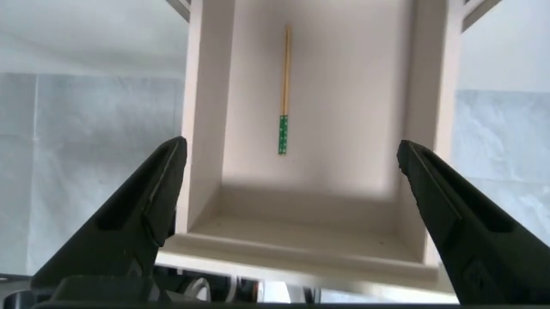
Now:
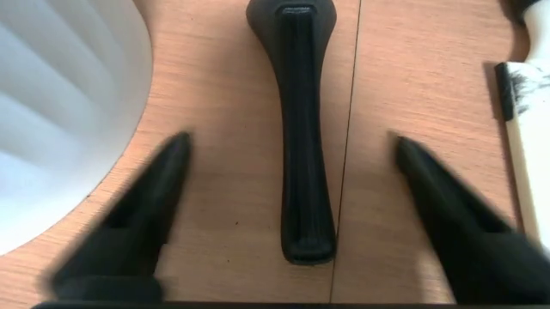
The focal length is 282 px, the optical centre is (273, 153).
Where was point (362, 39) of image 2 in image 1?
out of view
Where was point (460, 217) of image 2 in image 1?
on the gripper
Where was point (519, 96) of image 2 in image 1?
out of view
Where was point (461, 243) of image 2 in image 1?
on the gripper
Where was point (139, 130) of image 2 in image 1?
out of view
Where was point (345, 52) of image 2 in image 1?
out of view
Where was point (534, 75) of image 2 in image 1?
out of view
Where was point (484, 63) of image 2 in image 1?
out of view
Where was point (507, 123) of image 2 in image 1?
out of view
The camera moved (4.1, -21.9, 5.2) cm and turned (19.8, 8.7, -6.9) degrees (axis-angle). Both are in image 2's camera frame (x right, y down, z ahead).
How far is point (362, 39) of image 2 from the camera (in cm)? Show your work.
Match in image 1: out of view, so can't triangulate
Depth by eye ~ 15.6 cm
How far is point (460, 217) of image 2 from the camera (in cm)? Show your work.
Match in image 1: it moves with the camera, so can't triangulate
Depth by eye ~ 8.3 cm
